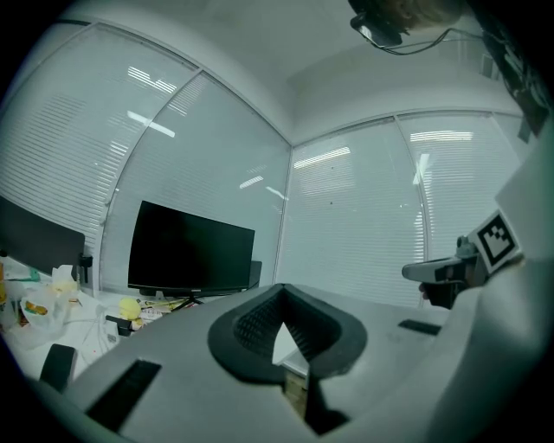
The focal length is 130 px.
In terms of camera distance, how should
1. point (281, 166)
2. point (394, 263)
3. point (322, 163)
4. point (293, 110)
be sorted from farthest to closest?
1. point (293, 110)
2. point (281, 166)
3. point (322, 163)
4. point (394, 263)

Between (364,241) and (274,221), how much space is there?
0.783 m

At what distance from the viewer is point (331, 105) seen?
4.240ft

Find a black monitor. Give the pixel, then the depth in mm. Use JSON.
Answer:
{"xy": [190, 252], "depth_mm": 535}

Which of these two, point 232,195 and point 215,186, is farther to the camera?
point 232,195

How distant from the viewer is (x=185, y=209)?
26.33 inches

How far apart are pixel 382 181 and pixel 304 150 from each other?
2.980 feet

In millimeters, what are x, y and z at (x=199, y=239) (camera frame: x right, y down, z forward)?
(-380, 86, 572)

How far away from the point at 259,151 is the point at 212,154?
46.5 centimetres

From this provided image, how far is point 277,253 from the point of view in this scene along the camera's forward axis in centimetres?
124.9

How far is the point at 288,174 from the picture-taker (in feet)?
4.696

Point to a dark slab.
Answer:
[56,364]

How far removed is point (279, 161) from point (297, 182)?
1.013 feet

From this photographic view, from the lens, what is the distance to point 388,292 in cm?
62.7

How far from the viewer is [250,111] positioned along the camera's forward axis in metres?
1.040

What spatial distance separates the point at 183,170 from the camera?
65.6 cm

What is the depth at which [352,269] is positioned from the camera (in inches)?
32.16

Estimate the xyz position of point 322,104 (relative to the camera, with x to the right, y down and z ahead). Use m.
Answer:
(0.602, -1.611, 1.384)

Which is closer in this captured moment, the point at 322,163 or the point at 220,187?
the point at 220,187
